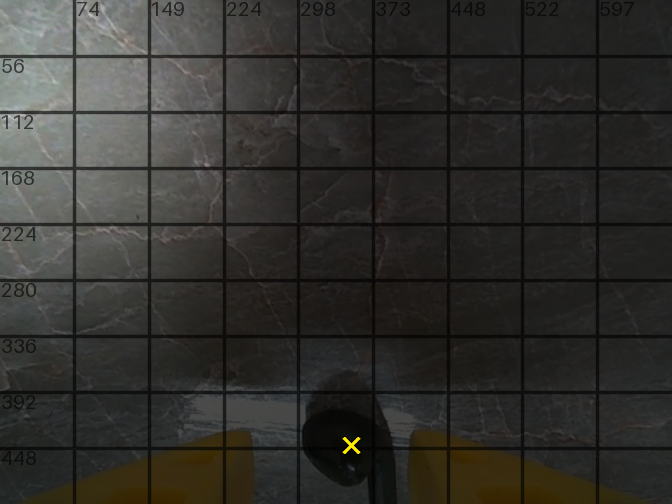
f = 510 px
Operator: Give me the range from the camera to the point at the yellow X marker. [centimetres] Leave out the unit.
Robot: 10.3
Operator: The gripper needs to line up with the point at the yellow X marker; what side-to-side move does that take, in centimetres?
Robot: right 0.4
